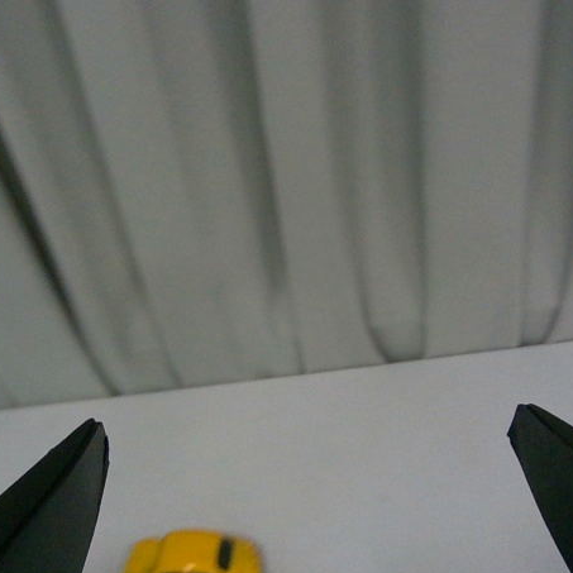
<question>What's the forward offset of the toy from the fingertips along the tool axis, in meters? A rough figure will do.</question>
<answer>0.14 meters along the approach axis.</answer>
<question>What left/right and up/down correction puts the toy dead ahead of the jaws, in meters? A rough figure will do.</question>
<answer>That's 0.05 meters to the left and 0.27 meters down.</answer>
